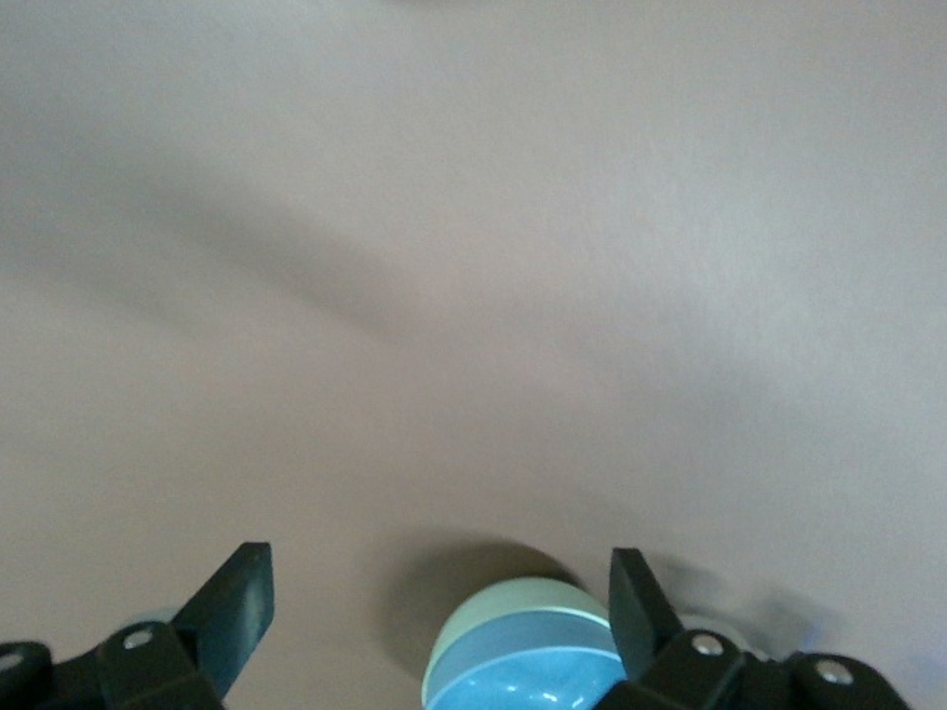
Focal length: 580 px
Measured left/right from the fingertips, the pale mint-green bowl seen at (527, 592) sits 4 centimeters right.
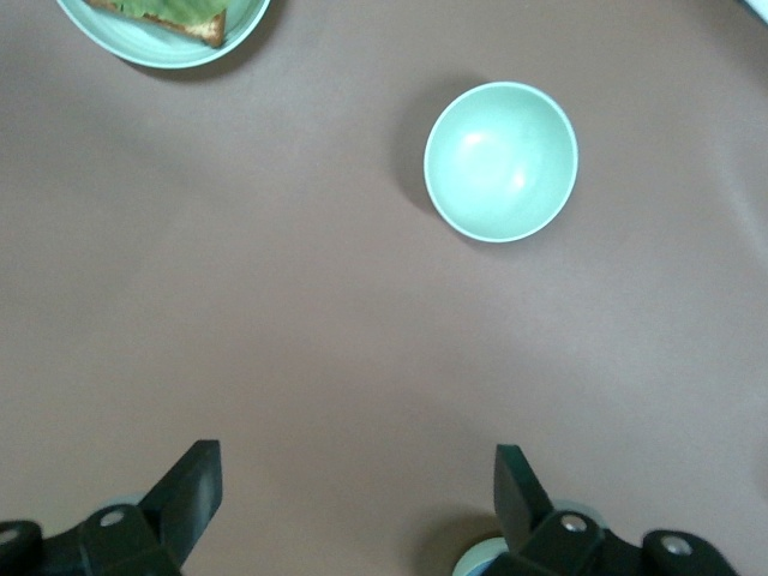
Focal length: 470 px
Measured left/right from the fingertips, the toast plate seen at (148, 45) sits 20 centimeters left.
